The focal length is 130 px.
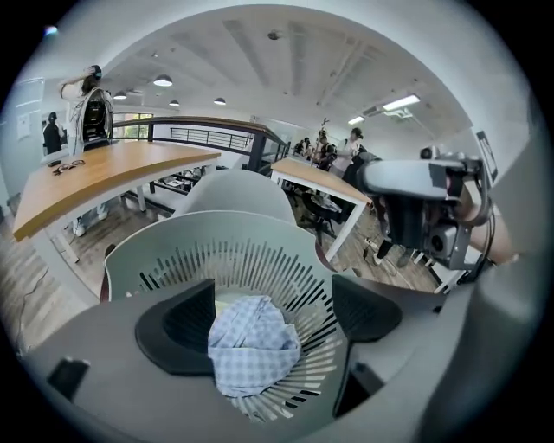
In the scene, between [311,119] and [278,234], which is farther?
[311,119]

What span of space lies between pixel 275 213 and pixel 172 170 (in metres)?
0.491

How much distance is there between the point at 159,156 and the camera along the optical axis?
0.439m

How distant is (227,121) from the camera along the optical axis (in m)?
0.826

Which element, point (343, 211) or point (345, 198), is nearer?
point (345, 198)

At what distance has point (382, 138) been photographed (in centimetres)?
367.3

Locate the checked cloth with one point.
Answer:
[250,347]

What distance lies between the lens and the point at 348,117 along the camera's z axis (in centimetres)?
438.4

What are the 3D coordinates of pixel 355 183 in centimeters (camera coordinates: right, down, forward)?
(87.3, -38.7, 127.9)

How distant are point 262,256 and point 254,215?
10.7cm

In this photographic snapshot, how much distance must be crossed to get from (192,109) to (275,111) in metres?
4.204

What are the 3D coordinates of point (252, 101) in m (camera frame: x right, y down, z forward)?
(-1.043, -5.253, 4.619)

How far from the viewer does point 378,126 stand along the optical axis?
365.3 cm

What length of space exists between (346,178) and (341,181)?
6.14 inches

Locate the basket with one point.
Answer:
(174,243)

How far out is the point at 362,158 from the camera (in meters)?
1.225

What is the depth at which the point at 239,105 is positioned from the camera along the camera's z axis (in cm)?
474.5

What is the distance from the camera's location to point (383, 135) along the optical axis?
140.98 inches

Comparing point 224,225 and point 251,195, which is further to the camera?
point 251,195
